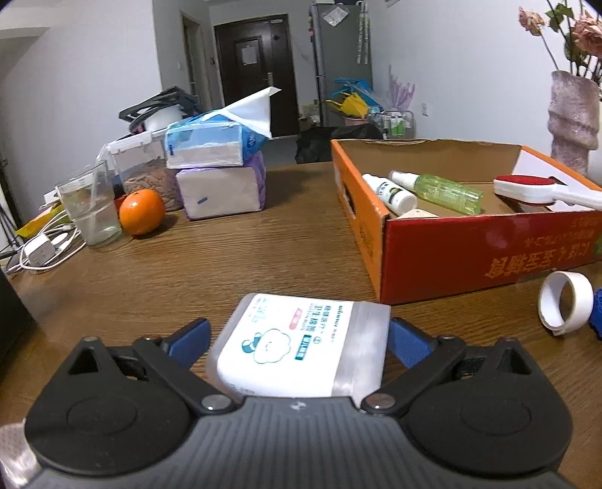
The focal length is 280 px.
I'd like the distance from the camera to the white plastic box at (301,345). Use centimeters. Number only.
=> 12.2
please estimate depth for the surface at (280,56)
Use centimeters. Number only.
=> 362.7
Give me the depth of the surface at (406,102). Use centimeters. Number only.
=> 177.9
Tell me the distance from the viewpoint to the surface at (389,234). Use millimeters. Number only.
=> 156
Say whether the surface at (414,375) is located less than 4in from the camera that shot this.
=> yes
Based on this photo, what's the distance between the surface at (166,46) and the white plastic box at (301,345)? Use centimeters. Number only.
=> 302.6
